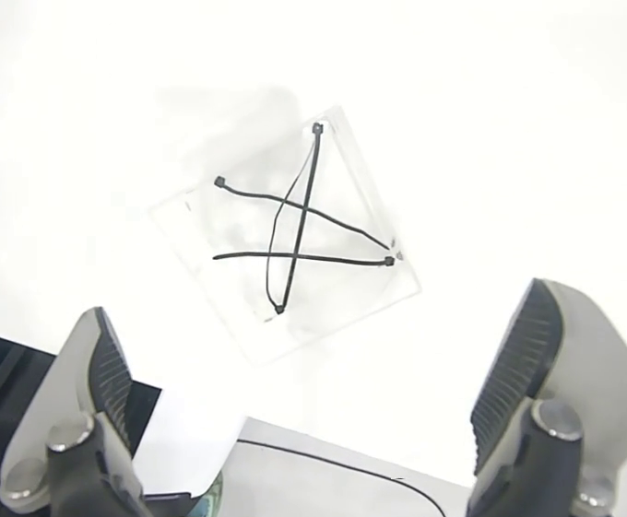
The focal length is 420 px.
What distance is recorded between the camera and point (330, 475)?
1.151 meters

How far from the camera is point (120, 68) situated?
0.195m

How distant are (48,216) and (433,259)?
20.8cm

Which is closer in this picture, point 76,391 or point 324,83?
point 76,391

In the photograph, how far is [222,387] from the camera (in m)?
0.250

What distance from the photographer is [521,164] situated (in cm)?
21.8

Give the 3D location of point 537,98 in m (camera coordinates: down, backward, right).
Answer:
(-0.078, -0.208, 0.110)

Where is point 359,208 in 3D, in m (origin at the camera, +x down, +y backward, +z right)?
(-0.026, -0.221, 0.024)

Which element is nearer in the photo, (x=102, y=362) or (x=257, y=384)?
(x=102, y=362)

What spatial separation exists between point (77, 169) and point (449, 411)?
0.260m

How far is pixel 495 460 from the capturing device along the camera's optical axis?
0.254 ft

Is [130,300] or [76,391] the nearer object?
[76,391]

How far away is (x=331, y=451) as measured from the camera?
43.91 inches

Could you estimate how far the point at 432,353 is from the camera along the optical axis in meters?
0.251

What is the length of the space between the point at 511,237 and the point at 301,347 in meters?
0.135

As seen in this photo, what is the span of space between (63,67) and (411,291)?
0.683ft

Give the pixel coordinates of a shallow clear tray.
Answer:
(362,282)

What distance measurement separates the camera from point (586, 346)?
84mm
